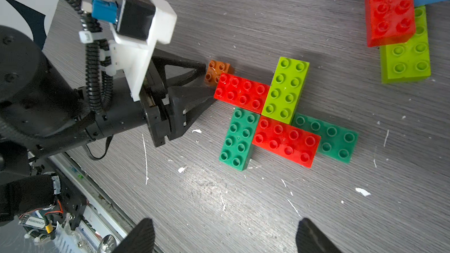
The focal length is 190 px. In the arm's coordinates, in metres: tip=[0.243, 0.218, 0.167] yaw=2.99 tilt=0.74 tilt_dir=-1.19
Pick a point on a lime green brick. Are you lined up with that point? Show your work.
Lime green brick: pixel (288, 84)
Spot straight below the gripper: (284, 181)
Offset right in the image ≈ 0.014 m
Offset up in the image ≈ 0.099 m
Image right, in the arm's axes = (cos(yaw), sin(yaw)) = (cos(2.99), sin(2.99)) = (-0.989, 0.151)
Image up, in the arm's axes = (-sin(yaw), cos(yaw)) = (-0.151, -0.989)
Move = offset right × image right + offset up × image up = 0.014 × (-0.989, 0.151) + 0.099 × (-0.151, -0.989) = (-0.029, -0.096) m
New position = tip + move = (0.243, 0.218) + (-0.029, -0.096) = (0.214, 0.122) m
Distance to move = √((-0.029)² + (-0.096)²) = 0.100 m
Lined up (within 0.02 m)? 0.100 ≥ 0.02, so no
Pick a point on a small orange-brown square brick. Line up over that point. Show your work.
Small orange-brown square brick: pixel (218, 67)
Spot straight below the gripper: (284, 181)
Offset right in the image ≈ -0.080 m
Offset up in the image ≈ 0.140 m
Image right, in the arm's axes = (cos(yaw), sin(yaw)) = (cos(2.99), sin(2.99)) = (-0.989, 0.151)
Image up, in the arm's axes = (-sin(yaw), cos(yaw)) = (-0.151, -0.989)
Move = offset right × image right + offset up × image up = -0.080 × (-0.989, 0.151) + 0.140 × (-0.151, -0.989) = (0.058, -0.151) m
New position = tip + move = (0.243, 0.218) + (0.058, -0.151) = (0.301, 0.067) m
Distance to move = √(0.058² + (-0.151)²) = 0.162 m
Already lined up (within 0.02 m)? 0.162 ≥ 0.02, so no
